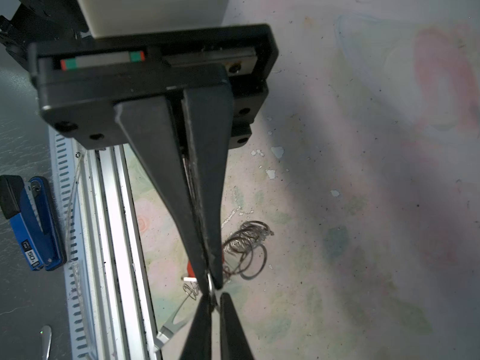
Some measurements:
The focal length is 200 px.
From fingertips to the blue stapler located at (39, 240), what's the distance? Round it. -> 35 centimetres.
